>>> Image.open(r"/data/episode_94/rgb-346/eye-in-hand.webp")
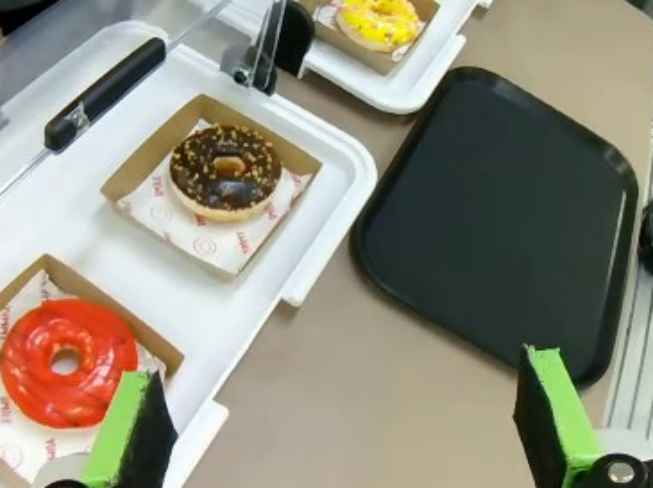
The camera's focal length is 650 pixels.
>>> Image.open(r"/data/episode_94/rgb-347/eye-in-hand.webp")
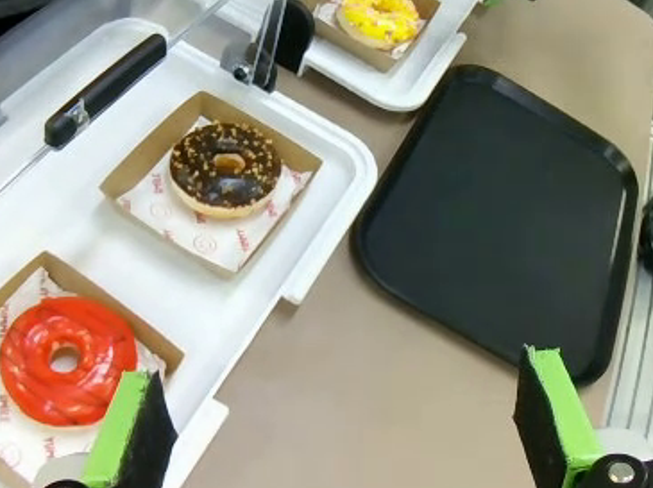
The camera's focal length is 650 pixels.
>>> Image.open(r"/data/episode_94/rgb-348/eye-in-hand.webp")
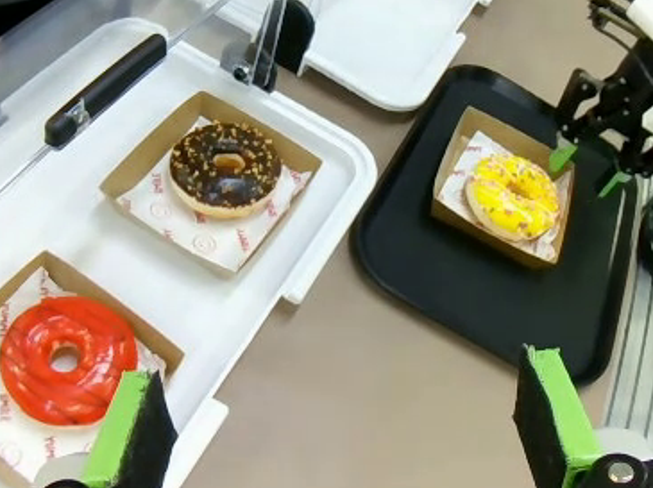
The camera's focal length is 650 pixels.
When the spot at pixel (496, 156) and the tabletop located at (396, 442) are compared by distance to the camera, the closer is the tabletop located at (396, 442).
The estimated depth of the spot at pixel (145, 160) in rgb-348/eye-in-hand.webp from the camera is 52.1cm.
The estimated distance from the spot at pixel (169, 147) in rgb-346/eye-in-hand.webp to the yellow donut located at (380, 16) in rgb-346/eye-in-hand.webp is 30.3cm.
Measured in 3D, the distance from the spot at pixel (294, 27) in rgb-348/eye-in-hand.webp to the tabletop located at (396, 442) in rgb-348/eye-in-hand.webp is 39.1cm.
